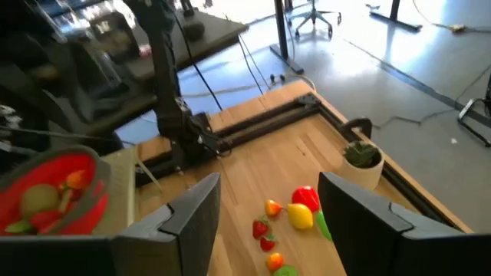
What is the separation between the fingertips and the fruit at pixel (295, 213)? Use millimeters. Leave out the unit.
392
